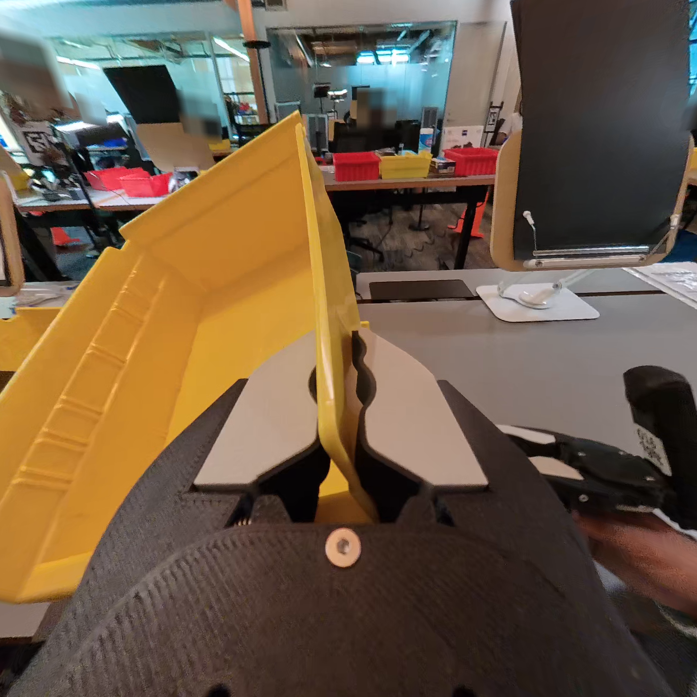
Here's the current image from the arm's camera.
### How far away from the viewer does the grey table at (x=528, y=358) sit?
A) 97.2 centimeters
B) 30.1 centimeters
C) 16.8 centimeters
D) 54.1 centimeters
D

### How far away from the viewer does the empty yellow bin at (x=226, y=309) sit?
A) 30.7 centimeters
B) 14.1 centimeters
A

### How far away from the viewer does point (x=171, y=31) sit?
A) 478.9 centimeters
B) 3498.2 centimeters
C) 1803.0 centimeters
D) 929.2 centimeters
A

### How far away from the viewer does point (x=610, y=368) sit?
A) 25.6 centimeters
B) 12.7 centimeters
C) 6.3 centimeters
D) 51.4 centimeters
D

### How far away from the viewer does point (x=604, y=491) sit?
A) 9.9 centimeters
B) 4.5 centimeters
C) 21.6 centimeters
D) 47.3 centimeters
C

